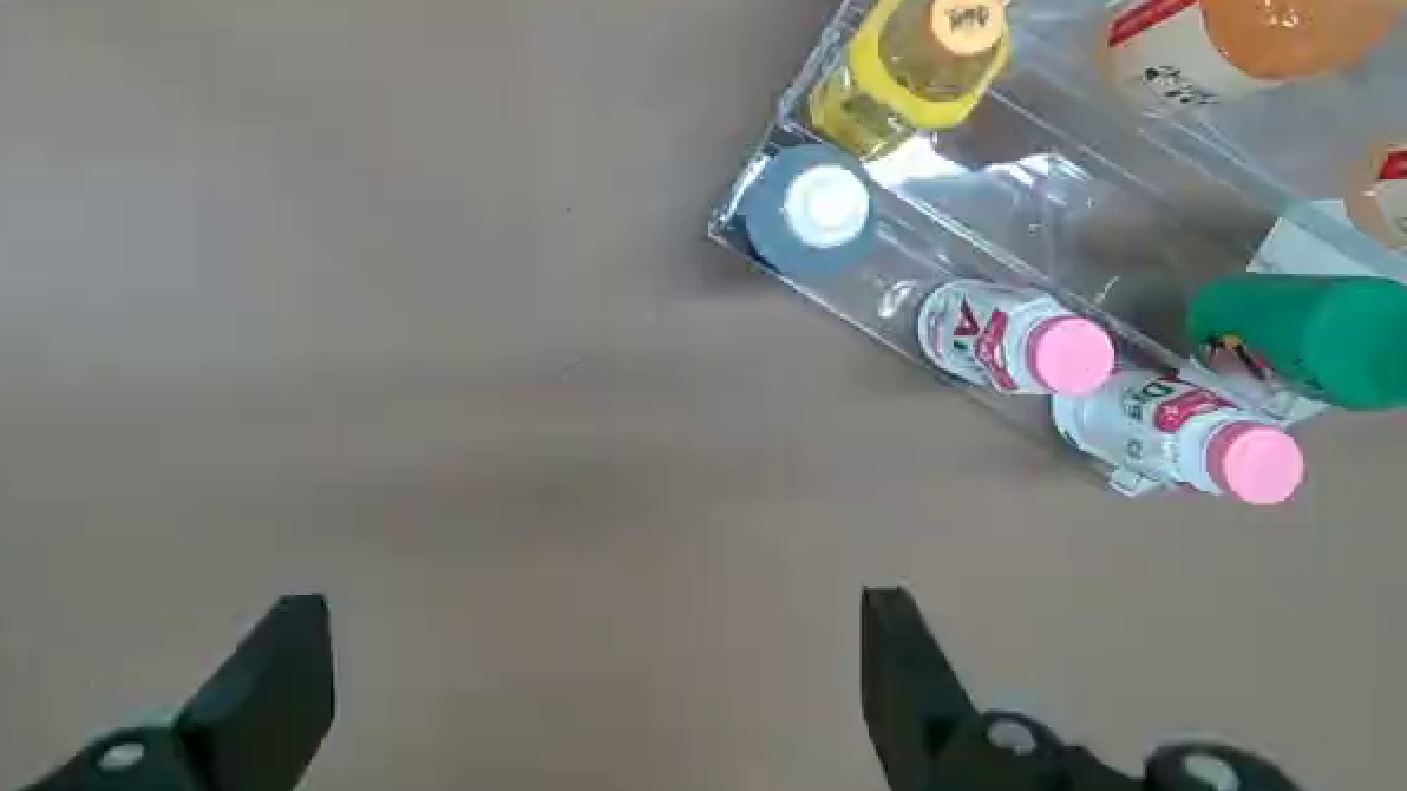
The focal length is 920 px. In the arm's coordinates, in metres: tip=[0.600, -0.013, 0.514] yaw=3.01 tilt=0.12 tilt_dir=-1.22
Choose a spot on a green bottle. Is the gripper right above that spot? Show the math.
Green bottle: at (1330, 334)
Going straight down, the gripper lands at: (685, 346)
Error right in the image ≈ 0.313 m
Error up in the image ≈ 0.021 m
Image right, in the arm's axes = (cos(yaw), sin(yaw)) = (cos(3.01), sin(3.01)) = (-0.991, 0.131)
Image up, in the arm's axes = (-sin(yaw), cos(yaw)) = (-0.131, -0.991)
Move = error right × image right + error up × image up = 0.313 × (-0.991, 0.131) + 0.021 × (-0.131, -0.991) = (-0.313, 0.020) m
Target = tip + move = (0.600, -0.013) + (-0.313, 0.020) = (0.287, 0.007) m
Distance to move = √((-0.313)² + 0.020²) = 0.314 m
Lined up (within 0.02 m)? 0.314 ≥ 0.02, so no
